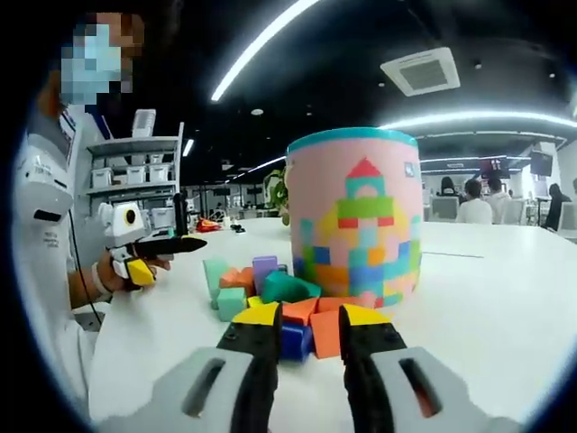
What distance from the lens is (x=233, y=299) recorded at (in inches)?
6.99

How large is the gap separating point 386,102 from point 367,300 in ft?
11.763

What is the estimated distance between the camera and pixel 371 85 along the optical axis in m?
2.220

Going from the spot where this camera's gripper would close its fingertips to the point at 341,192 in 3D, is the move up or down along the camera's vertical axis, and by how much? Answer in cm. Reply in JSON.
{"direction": "up", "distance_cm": 8.3}

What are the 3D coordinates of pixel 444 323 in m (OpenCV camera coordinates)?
(0.143, 0.103, 0.130)

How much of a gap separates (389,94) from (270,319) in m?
3.467

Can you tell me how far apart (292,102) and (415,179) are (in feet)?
11.032

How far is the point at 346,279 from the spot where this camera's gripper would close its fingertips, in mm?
72

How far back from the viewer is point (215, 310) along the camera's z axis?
0.198 meters

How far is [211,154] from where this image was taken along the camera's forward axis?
461.4 centimetres

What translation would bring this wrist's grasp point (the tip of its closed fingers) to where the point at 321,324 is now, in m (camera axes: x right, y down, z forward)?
(0.004, 0.031, 0.014)

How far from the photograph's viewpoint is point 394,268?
0.188 meters

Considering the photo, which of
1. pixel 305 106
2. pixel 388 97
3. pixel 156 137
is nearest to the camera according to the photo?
pixel 156 137

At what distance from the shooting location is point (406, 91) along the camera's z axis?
201.4cm

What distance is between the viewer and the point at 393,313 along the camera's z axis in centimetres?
17.3

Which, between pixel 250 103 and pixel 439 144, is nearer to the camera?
pixel 250 103

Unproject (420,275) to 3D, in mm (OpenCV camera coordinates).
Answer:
(189, 88, 255)

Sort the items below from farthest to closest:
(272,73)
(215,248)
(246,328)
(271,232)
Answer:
(272,73), (271,232), (215,248), (246,328)

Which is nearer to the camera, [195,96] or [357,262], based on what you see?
[357,262]

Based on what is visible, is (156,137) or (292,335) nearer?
(292,335)

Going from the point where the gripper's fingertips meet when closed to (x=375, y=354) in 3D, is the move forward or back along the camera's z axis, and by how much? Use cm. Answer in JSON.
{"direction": "back", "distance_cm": 6.9}

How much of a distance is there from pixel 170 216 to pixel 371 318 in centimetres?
263.6

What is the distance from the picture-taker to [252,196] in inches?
218.54

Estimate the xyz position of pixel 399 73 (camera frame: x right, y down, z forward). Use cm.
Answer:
(122.6, -187.4, 162.3)

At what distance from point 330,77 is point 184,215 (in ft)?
8.571

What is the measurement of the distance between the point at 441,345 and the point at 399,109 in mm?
3888

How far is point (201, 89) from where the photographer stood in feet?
6.844
